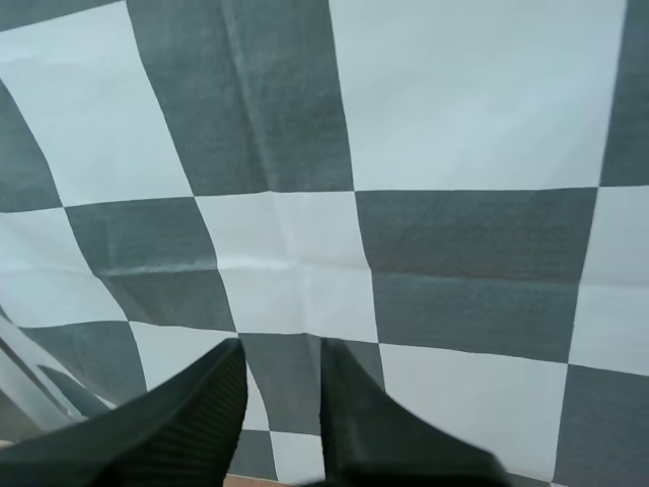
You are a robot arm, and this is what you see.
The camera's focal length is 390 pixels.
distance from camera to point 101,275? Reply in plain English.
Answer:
44.1 cm from the camera.
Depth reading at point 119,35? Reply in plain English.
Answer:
Its depth is about 30.1 cm.
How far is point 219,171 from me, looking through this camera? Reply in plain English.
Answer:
Estimated at 33.7 cm.
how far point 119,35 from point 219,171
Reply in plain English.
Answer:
About 12.6 cm apart.
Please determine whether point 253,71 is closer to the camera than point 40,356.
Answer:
yes
